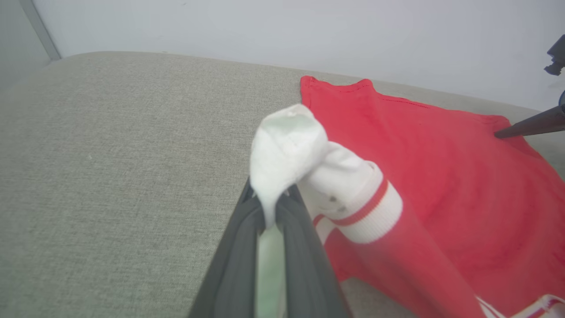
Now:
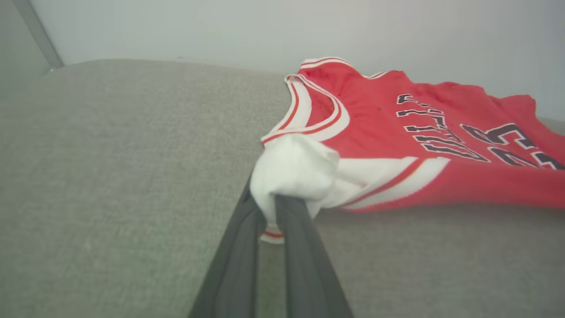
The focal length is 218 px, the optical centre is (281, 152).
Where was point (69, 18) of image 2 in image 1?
[65, 17]
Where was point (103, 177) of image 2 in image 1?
[100, 123]
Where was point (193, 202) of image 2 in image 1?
[160, 137]
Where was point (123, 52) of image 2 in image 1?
[113, 47]
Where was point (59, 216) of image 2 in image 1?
[70, 143]
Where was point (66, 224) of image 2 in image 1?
[75, 147]
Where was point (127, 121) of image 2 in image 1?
[116, 91]
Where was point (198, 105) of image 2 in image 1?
[170, 81]
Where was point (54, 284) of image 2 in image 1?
[68, 177]
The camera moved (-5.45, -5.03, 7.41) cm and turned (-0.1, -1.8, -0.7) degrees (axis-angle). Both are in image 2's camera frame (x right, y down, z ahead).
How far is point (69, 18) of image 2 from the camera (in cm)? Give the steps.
Same point in image 1: (65, 17)
Lens distortion: too large to triangulate
Depth by eye ≈ 40.6 cm
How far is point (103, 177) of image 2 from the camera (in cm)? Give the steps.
Same point in image 1: (100, 123)
Lens distortion: too large to triangulate
Depth by eye ≈ 14.9 cm
